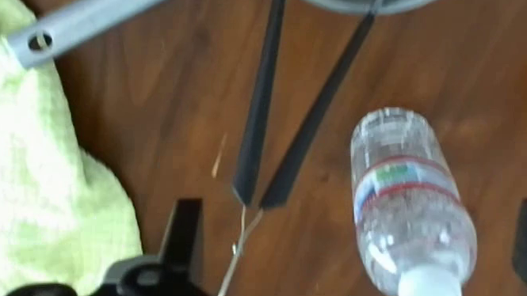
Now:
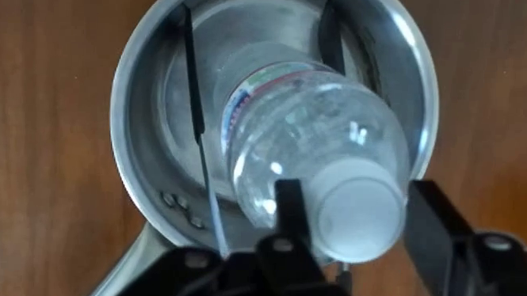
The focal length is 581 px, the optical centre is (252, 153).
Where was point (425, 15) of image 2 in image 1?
out of view
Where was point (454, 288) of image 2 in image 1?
on the gripper
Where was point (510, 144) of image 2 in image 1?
out of view
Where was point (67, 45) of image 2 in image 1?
out of view
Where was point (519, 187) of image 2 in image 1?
out of view
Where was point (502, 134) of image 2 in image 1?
out of view
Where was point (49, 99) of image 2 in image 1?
out of view
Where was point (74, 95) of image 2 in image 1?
out of view
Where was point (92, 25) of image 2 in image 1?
out of view
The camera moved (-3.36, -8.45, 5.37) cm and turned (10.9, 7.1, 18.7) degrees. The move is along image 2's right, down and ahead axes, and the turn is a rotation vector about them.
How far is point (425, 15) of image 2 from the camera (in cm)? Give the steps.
In image 1: out of view, so can't triangulate
Depth ≈ 34.8 cm
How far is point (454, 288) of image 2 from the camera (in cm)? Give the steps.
In image 1: it moves with the camera, so can't triangulate
Depth ≈ 13.4 cm
